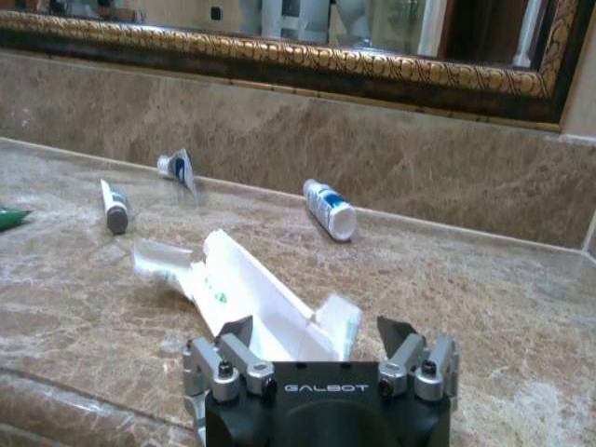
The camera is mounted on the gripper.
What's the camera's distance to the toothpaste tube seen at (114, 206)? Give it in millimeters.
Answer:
345 mm
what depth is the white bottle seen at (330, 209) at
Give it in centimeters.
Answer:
38.1 cm
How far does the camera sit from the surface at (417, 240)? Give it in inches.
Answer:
16.6 in
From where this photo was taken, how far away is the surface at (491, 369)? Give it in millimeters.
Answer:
235 mm
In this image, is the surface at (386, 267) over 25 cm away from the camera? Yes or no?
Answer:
Yes
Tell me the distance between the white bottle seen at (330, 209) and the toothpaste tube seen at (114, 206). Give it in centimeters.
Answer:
25.3 cm
